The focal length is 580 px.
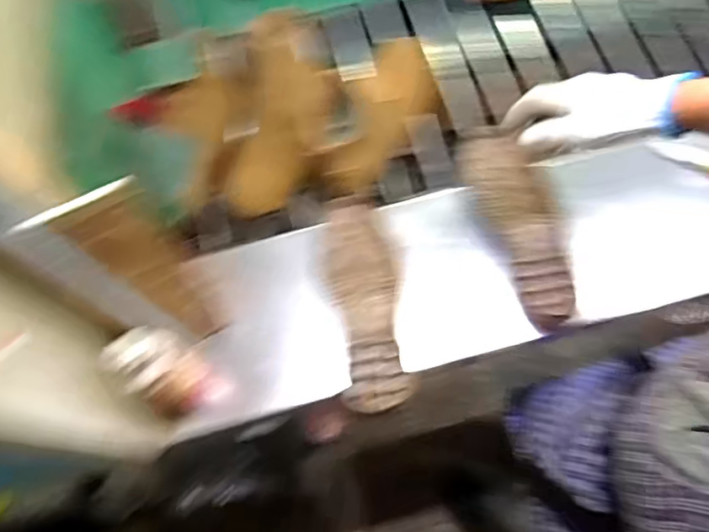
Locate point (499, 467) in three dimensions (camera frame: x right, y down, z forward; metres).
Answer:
(0.335, 0.466, 1.329)

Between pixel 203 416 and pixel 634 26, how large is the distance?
3.066ft

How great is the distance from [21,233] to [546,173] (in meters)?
0.662

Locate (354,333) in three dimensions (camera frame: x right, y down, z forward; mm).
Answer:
(-1, 87, 740)

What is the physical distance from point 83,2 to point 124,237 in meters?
0.485

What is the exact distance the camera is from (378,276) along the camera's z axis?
771 millimetres

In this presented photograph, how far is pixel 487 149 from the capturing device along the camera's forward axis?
83.2 centimetres

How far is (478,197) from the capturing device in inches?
32.00

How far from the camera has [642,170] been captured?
32.11 inches

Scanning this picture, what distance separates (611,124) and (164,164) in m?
0.570

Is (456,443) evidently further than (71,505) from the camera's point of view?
Yes

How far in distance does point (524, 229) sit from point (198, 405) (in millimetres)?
486

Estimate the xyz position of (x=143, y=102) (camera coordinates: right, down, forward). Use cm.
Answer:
(-27.6, -21.4, 75.3)

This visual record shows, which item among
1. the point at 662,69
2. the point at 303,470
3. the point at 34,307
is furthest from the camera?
the point at 303,470

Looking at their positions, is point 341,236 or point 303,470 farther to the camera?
point 303,470

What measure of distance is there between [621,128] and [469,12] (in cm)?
57.0

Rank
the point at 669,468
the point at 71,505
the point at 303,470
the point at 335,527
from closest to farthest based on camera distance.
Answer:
1. the point at 669,468
2. the point at 71,505
3. the point at 335,527
4. the point at 303,470

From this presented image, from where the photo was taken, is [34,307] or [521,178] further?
[521,178]

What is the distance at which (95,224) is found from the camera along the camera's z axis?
46.5cm

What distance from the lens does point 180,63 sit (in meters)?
0.765

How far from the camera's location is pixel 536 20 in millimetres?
996

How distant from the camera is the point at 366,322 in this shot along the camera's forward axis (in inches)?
29.22

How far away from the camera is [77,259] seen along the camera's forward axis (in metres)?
0.480
